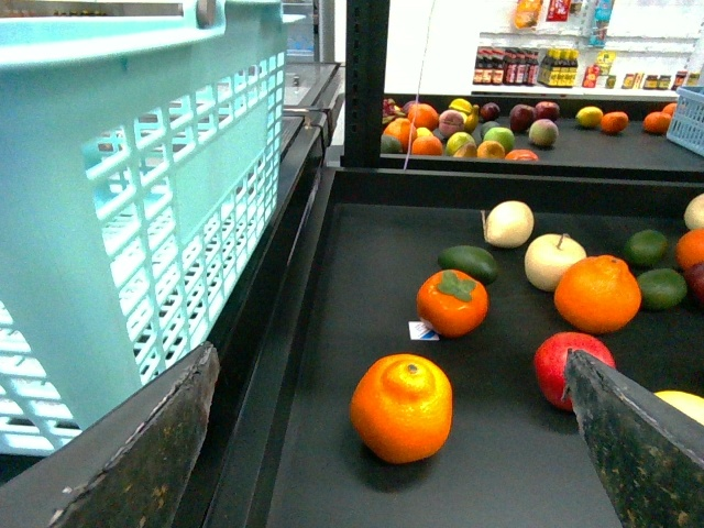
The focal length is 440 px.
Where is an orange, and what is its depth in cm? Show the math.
Pixel: (402, 405)
Opposite edges: (401, 353), (401, 463)
Apparent size = 463 - 353 = 110 px
Actual size ≈ 9.9 cm
Depth = focal length · actual size / apparent size = 440 · 9.9 / 110 = 39.6 cm
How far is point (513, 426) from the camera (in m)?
0.46
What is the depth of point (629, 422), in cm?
7.9
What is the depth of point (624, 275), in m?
0.56
